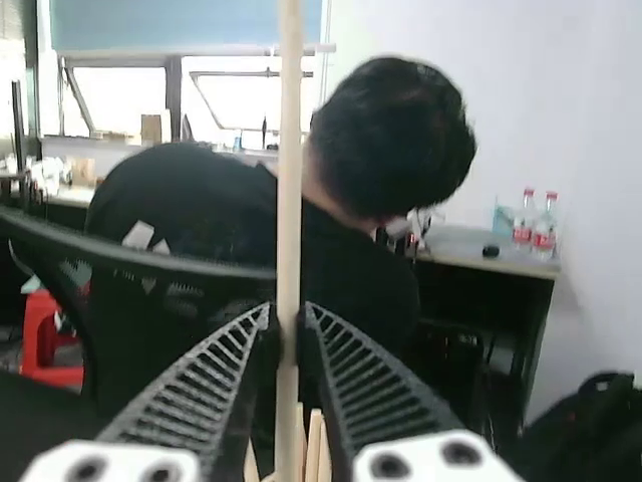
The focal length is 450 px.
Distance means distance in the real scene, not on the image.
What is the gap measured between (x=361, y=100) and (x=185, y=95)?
4.366 ft

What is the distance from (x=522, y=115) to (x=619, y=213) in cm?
44.0

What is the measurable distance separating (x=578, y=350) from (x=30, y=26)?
225.3 cm

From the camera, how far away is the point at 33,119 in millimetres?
1926

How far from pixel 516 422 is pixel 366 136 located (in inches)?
33.28

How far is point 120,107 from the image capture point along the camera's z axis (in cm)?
184.3

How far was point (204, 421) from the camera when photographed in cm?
8.7

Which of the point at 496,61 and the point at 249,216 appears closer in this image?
the point at 249,216

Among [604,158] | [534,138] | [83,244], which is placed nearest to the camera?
[83,244]

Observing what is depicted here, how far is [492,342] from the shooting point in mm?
1086

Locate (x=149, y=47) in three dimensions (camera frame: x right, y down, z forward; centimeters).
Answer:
(-65.2, -73.6, 180.0)

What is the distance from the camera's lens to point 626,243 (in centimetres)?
91.3

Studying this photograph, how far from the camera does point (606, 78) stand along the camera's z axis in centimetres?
104.3

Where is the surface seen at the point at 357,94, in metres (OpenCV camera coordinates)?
(0.048, -0.159, 0.518)

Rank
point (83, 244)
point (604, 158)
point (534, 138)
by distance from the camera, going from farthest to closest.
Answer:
point (534, 138) > point (604, 158) > point (83, 244)

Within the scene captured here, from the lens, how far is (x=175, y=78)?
68.53 inches

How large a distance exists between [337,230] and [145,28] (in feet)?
5.38

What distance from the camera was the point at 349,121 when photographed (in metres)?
0.51

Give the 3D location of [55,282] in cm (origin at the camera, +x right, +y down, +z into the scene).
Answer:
(-30.6, 5.6, 53.9)

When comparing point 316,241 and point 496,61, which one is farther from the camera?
point 496,61

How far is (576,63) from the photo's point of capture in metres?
1.20

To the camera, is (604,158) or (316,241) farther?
(604,158)

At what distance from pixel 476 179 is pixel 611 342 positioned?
22.54 inches
